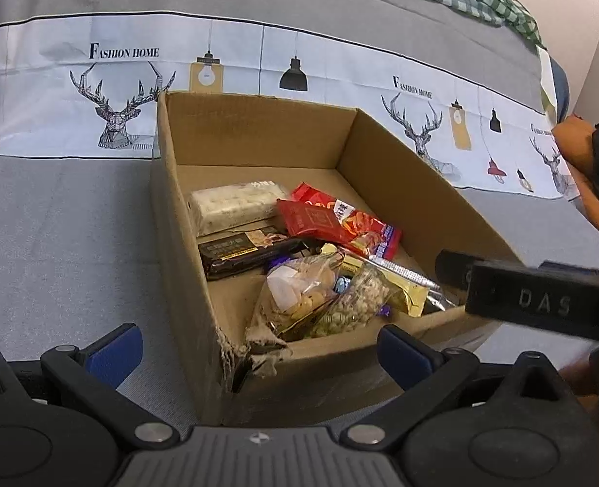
the red packet near (311,219) z distance from camera - 0.38 m
camera depth of the spot at (31,330) - 0.24 m
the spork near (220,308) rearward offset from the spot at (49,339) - not visible
depth diff the spot at (339,217) - the white rice bar near (235,204) - 0.07 m
dark chocolate bar position in the image - (252,251)
